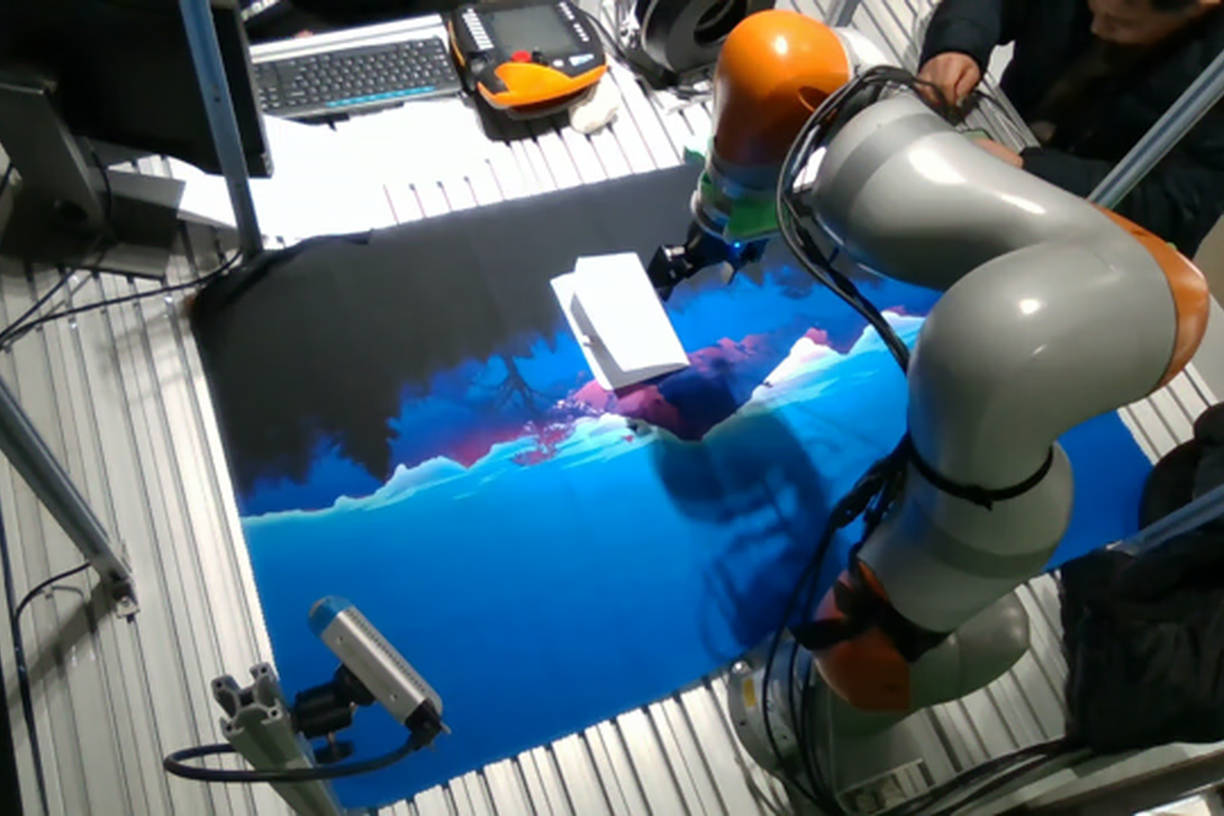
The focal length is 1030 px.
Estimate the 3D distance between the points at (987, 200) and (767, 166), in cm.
28.1
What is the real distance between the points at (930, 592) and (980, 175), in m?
0.354
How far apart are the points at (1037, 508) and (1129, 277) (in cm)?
19.5
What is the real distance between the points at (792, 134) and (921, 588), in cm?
44.2
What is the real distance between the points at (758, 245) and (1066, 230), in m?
0.528
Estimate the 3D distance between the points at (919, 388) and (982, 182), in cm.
18.4
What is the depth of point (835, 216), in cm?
88.8
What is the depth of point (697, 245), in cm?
122.7
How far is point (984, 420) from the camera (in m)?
0.728
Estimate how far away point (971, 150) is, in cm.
83.2
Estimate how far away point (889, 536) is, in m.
0.925
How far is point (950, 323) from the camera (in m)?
0.732
